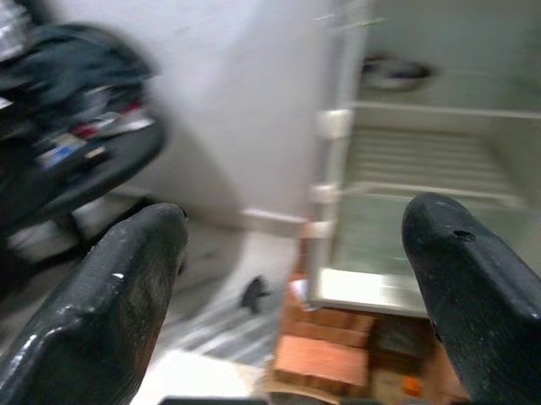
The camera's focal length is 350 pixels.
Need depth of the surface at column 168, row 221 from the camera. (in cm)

8.9

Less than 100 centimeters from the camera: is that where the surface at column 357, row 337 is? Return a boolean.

true

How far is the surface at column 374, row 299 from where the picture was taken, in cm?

72.9

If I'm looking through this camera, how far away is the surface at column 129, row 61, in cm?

83.8

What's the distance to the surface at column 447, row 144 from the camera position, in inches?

30.7

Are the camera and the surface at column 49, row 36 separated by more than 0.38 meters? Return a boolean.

true

